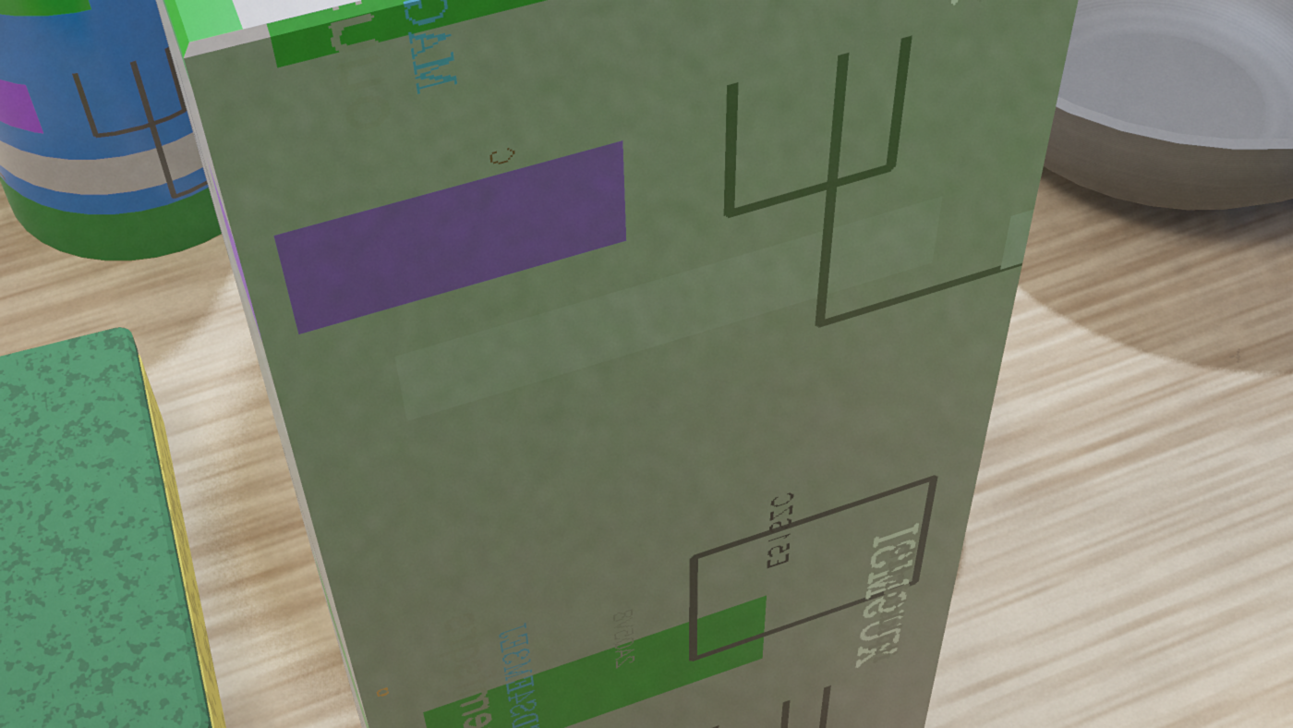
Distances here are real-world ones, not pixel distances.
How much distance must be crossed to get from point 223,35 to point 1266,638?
0.25 meters

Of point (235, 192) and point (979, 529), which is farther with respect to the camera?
point (979, 529)

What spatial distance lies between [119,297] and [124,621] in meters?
0.11

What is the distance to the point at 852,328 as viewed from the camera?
0.20 meters

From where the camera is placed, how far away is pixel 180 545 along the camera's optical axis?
32.6 cm

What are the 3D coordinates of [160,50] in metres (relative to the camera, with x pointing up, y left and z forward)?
(0.065, 0.101, 0.362)

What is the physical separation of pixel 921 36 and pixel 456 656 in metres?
0.10

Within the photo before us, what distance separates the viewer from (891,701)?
27.6 cm

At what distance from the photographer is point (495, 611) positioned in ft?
0.71

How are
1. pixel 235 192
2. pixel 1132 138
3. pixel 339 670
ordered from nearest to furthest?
pixel 235 192, pixel 339 670, pixel 1132 138

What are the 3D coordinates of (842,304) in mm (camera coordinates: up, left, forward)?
(7, -22, 197)

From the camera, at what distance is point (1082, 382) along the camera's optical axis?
37.2cm

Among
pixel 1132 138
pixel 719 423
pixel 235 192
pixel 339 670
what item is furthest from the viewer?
pixel 1132 138

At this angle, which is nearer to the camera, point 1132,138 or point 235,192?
point 235,192

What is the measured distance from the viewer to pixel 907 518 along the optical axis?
0.776ft

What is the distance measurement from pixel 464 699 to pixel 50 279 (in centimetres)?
21.1

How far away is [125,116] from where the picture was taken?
36.9 centimetres

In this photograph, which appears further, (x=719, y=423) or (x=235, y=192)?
(x=719, y=423)

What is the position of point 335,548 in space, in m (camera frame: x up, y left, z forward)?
(-0.021, 0.035, 0.195)

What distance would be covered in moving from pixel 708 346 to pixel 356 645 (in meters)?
0.06

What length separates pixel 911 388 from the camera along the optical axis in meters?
0.21

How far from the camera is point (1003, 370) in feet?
1.23

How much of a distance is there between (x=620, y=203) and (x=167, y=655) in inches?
6.33
